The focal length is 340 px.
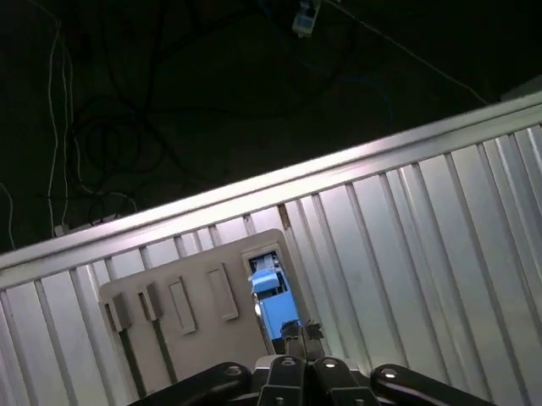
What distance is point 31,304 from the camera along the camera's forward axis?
35.9cm

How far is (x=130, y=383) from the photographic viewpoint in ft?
1.138

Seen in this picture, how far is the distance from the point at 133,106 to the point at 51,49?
0.367 metres

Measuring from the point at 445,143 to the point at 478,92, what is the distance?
43.28 inches

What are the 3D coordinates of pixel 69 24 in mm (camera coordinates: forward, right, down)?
(1197, -730, -660)

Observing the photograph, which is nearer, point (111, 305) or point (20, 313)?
point (111, 305)

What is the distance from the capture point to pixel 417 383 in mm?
105

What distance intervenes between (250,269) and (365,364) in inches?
6.86

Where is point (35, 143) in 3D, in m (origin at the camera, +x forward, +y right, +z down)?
(1.197, -0.852, -0.231)

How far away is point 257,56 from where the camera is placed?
121.3 centimetres

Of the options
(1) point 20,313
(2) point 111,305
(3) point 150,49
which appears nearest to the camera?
(2) point 111,305

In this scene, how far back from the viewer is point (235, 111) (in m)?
1.208

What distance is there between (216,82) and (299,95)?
0.304 m

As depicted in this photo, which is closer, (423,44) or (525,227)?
(525,227)

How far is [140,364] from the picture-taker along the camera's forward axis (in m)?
0.353

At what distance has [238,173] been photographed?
47.39 inches

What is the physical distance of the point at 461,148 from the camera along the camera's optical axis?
1.249 feet

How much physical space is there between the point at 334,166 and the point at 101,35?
1213 millimetres

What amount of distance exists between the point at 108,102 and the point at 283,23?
69.6 cm

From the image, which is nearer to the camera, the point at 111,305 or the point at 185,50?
the point at 111,305

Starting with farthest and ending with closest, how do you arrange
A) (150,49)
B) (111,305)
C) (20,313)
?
(150,49)
(20,313)
(111,305)

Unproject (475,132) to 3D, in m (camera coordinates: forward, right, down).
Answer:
(0.381, 0.235, -0.086)

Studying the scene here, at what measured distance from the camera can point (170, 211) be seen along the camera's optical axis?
0.367m
